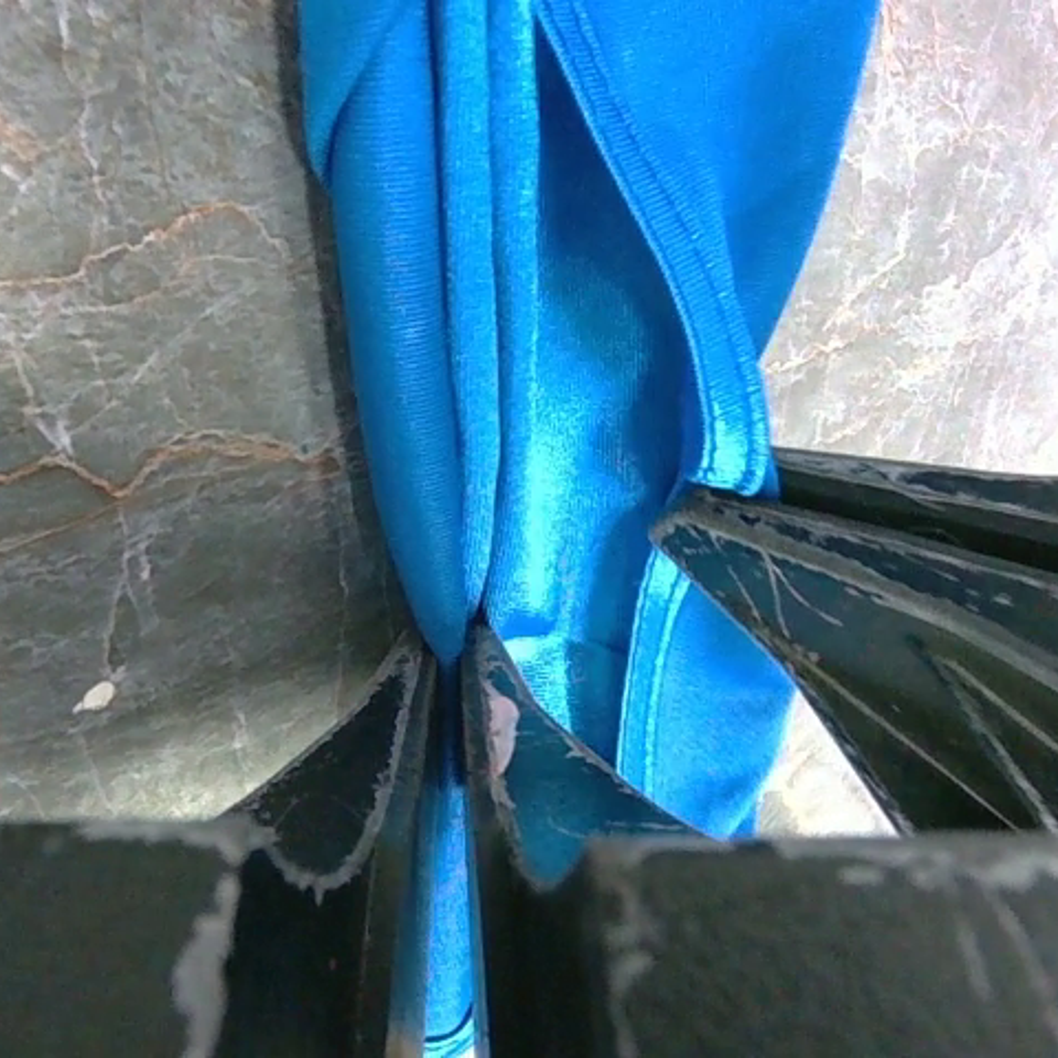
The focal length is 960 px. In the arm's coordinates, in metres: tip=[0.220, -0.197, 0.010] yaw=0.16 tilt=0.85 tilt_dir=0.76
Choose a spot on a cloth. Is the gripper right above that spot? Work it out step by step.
Cloth: at (576, 148)
Where the gripper would land: (424, 639)
Offset right in the image ≈ 0.017 m
Offset up in the image ≈ 0.073 m
Image right, in the arm's axes = (cos(yaw), sin(yaw)) = (cos(0.16), sin(0.16)) = (0.987, 0.159)
Image up, in the arm's axes = (-sin(yaw), cos(yaw)) = (-0.159, 0.987)
Move = offset right × image right + offset up × image up = 0.017 × (0.987, 0.159) + 0.073 × (-0.159, 0.987) = (0.005, 0.075) m
New position = tip + move = (0.220, -0.197) + (0.005, 0.075) = (0.225, -0.122) m
Distance to move = √(0.005² + 0.075²) = 0.075 m
Lined up (within 0.02 m)? 0.075 ≥ 0.02, so no
